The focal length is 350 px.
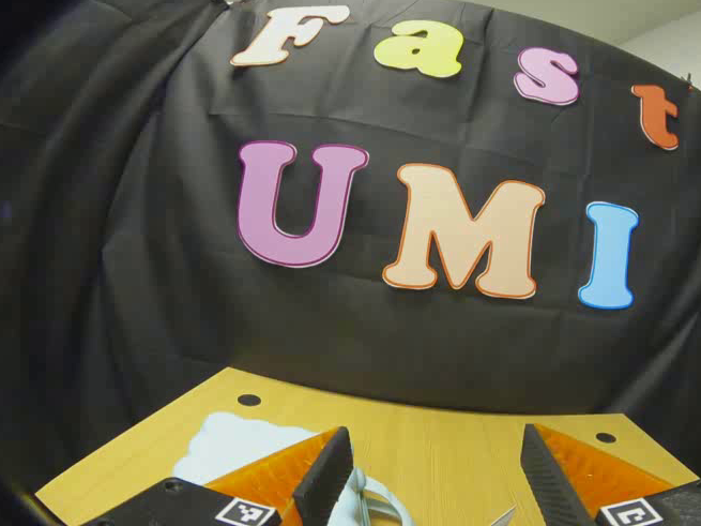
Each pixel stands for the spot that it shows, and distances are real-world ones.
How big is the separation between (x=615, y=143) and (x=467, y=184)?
17.22 inches

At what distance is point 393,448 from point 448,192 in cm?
61.7

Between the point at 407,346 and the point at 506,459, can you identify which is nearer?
the point at 506,459

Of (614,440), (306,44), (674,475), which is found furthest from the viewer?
(306,44)

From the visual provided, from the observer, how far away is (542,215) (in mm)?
655

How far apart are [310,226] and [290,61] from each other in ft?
1.667

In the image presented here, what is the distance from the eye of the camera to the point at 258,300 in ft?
2.575

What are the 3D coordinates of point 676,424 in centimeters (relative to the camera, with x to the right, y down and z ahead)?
(83.8, 50.0, 49.5)

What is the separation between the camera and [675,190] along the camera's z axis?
1.907ft

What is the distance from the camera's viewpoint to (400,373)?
2.456ft

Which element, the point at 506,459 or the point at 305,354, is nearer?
the point at 506,459

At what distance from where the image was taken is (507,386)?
0.698 metres

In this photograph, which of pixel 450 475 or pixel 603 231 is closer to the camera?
pixel 450 475

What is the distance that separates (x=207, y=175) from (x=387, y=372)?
0.689m

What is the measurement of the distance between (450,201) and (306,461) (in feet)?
2.188

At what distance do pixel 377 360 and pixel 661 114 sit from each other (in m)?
1.133

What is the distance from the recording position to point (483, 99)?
0.689 metres

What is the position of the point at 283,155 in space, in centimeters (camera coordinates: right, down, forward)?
(-16.5, -27.4, 74.3)

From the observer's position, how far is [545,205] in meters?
0.655

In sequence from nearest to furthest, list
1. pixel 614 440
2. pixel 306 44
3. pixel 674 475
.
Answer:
pixel 674 475, pixel 614 440, pixel 306 44

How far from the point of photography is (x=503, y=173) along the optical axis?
671 mm

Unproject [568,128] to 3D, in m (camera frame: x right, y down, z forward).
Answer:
(0.502, -0.392, 0.649)

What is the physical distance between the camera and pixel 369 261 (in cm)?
71.7
